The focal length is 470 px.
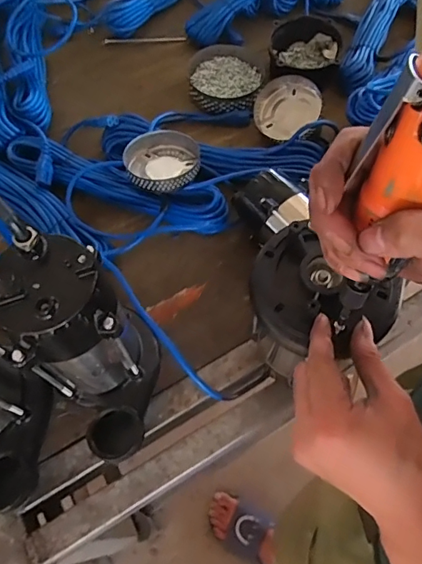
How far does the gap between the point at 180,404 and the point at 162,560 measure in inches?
32.64

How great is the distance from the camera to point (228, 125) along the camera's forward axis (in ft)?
2.52

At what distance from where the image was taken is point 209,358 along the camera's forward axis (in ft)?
2.01

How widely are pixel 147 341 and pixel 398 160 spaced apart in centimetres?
40.6

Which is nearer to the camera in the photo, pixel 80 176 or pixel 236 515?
pixel 80 176

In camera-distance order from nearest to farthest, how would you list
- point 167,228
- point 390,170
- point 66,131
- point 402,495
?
point 390,170 < point 402,495 < point 167,228 < point 66,131

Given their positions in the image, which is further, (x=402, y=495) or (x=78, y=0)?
(x=78, y=0)

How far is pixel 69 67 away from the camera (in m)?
0.87

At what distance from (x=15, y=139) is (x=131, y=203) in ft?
0.68

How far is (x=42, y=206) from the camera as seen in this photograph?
2.208 ft

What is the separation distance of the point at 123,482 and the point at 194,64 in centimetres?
67.7

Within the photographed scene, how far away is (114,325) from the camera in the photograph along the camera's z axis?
400 mm

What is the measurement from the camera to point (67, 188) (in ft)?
2.27

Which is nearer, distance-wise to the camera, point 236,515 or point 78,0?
point 78,0

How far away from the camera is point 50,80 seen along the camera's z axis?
854 mm

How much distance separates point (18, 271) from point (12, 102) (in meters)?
0.53

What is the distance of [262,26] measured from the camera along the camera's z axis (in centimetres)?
89.2

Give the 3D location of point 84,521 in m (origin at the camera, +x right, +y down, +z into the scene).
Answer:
(-0.137, 0.259, 0.545)

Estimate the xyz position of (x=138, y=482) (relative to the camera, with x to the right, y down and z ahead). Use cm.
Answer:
(-8.0, 22.2, 55.2)

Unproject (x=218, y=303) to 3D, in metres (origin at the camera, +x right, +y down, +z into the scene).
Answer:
(0.011, 0.028, 0.642)

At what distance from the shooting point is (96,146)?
2.405ft

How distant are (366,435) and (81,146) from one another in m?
0.62

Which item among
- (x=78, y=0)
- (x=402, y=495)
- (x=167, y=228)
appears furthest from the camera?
(x=78, y=0)
